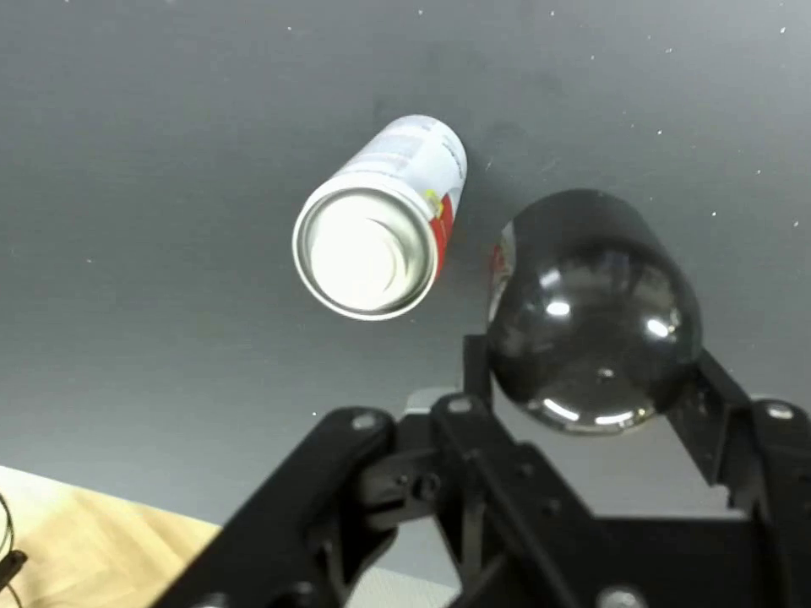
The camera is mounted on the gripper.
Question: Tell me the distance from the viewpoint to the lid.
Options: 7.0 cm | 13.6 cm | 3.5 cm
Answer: 13.6 cm

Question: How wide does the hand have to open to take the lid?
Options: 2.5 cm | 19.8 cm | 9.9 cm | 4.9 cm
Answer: 4.9 cm

